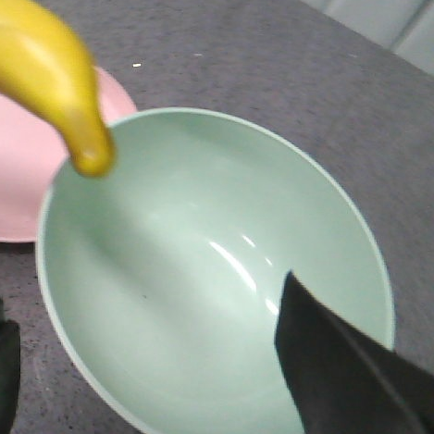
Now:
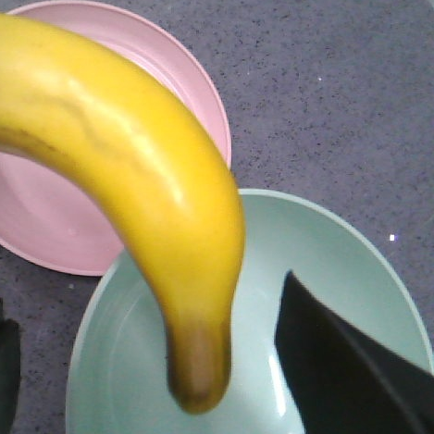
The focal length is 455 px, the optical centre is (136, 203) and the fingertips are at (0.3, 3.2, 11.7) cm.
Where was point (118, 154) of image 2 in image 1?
out of view
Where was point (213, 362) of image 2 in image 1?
[92, 129]
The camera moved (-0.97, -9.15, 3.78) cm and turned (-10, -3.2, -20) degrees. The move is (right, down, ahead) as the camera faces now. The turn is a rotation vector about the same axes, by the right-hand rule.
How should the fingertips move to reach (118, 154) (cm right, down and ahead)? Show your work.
Same point in image 1: out of view, so can't triangulate
Depth ≈ 11.8 cm
Right of the camera = (x − centre x) × depth / focal length = (118 − 136) × 11.8 / 455 = -0.5 cm
Down from the camera = (y − centre y) × depth / focal length = (154 − 203) × 11.8 / 455 = -1.3 cm
From the fingertips = (right, down, depth) − fingertips = (-0.5, -1.3, 11.8) − (0.3, 3.2, 11.7) = (-0.8, -4.5, 0.1) cm
Between the fingers? no
